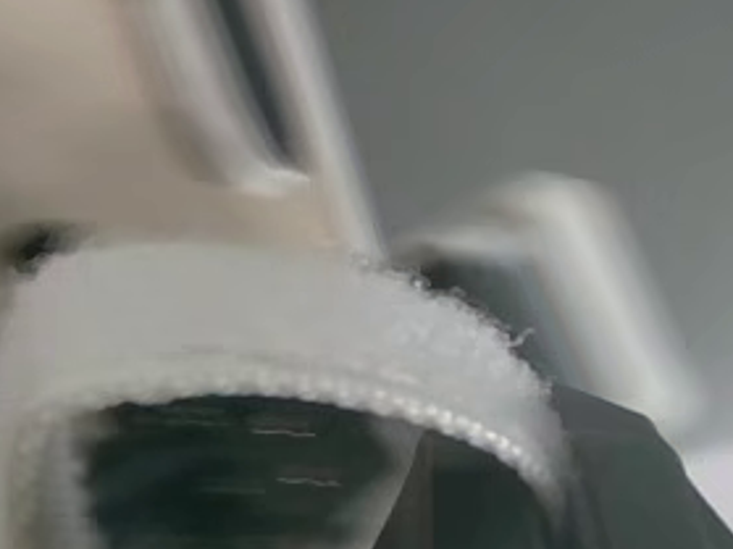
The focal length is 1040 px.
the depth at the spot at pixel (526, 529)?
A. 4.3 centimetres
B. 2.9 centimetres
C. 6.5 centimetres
C.

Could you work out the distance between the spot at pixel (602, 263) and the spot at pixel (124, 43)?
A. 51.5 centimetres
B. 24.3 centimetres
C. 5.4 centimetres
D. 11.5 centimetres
B.

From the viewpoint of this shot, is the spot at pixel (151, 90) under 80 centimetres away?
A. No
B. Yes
B.

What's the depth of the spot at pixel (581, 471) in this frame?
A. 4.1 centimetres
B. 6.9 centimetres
B.

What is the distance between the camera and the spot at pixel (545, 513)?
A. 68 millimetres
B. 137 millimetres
A.

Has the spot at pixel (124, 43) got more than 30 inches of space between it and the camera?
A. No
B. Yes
A.

